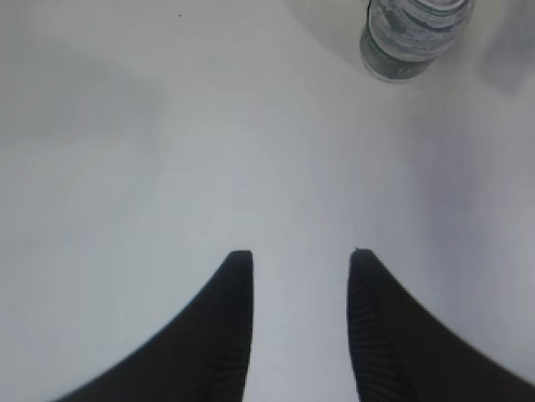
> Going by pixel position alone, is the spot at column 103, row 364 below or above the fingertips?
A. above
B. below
B. below
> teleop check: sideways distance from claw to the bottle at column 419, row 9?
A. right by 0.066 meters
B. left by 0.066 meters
A. right by 0.066 meters
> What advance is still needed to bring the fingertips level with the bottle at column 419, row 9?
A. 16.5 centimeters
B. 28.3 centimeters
A. 16.5 centimeters
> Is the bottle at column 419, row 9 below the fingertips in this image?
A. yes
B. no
B. no
